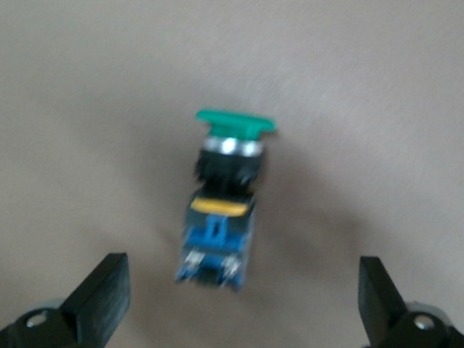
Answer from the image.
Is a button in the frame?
yes

